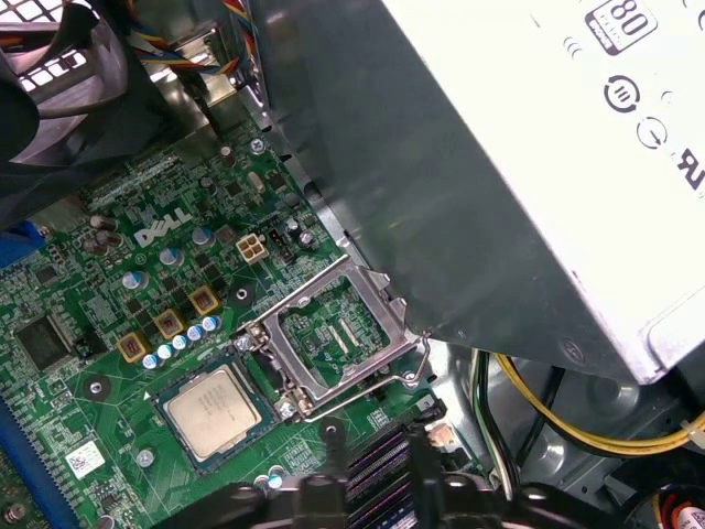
**Question:** Determine whether pixel [682, 338] is positioned at a distance of less than 100 millimetres from the camera.
**Answer:** yes

**Question:** How far away does pixel [617, 73] sit from the point where this was shot?
**Answer:** It's 73 millimetres away.

**Question:** Estimate the true distance between pixel [216, 462] and pixel [617, 73].
**Answer:** ~198 millimetres

**Question:** Say the depth of pixel [226, 505].
**Answer:** Around 85 millimetres.

**Question:** Between pixel [226, 505] and pixel [19, 401], how far is it?
**Answer:** The distance is about 159 millimetres.

**Question:** How far is pixel [522, 334] from where the picture was taken?
**Answer:** 98 millimetres.

